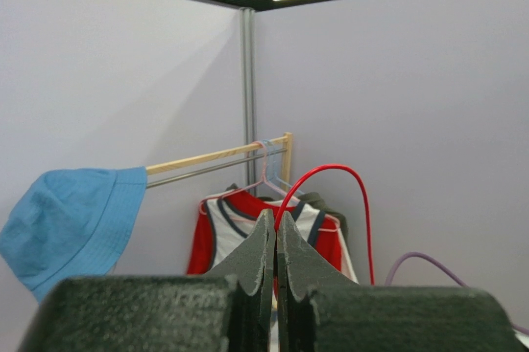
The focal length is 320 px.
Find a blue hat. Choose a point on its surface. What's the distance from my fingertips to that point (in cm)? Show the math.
Where the fingertips would meet: pixel (276, 219), depth ≈ 14.9 cm
Blue hat: pixel (63, 237), depth ≈ 46.3 cm
Ahead = object depth - fingertip depth = 46.3 - 14.9 = 31.4 cm
Right of the fingertips ≈ -31.4 cm
Down from the fingertips ≈ 6.8 cm
Distance = √(ahead² + right² + down²) = √(31.4² + (-31.4)² + 6.8²) = 44.9 cm
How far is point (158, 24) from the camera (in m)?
0.718
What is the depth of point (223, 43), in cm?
88.3
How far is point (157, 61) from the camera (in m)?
0.736
